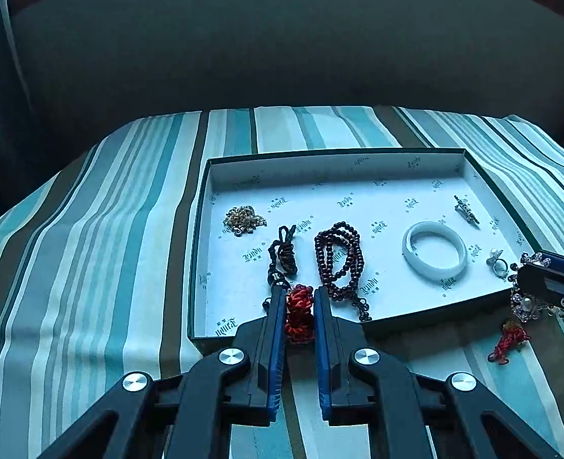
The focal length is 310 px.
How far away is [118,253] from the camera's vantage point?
0.952 feet

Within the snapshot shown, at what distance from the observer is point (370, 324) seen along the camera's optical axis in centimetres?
20.1

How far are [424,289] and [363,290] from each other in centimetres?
5.8

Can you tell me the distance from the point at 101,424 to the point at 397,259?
0.894 feet

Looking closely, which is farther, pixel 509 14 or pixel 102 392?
pixel 509 14

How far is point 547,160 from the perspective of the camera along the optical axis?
43.4 centimetres

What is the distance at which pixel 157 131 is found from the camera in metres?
0.491

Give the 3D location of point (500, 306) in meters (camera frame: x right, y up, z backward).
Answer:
(0.200, -0.073, -0.230)

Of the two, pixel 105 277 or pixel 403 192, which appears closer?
pixel 105 277

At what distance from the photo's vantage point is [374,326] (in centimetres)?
20.5

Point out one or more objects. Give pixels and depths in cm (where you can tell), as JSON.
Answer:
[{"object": "green box tray", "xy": [199, 217], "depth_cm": 27.9}, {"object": "pin", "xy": [467, 210], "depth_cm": 30.7}, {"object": "black cord pendant", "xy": [283, 255]}, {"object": "dark bead bracelet", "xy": [341, 263]}, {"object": "white bangle", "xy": [434, 250]}, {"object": "striped teal cloth", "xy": [73, 273], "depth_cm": 27.0}]

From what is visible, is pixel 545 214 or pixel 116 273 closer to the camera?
pixel 116 273

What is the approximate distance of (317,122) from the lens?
464mm

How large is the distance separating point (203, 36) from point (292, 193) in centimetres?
51.9

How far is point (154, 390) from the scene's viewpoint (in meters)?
0.065

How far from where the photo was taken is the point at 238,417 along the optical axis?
0.065 meters

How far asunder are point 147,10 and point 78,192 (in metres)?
0.462

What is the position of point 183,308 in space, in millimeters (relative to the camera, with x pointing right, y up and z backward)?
(-84, -67, -249)
